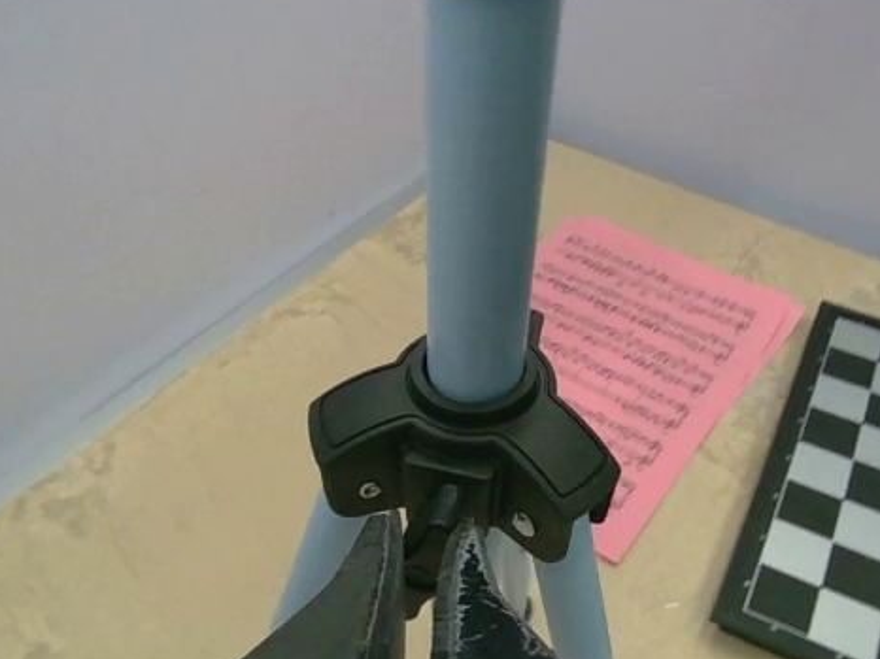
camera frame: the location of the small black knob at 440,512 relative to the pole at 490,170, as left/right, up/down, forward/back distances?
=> 0.008 metres left; 0.055 metres down; 0.033 metres forward
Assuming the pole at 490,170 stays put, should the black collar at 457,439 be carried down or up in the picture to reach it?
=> up
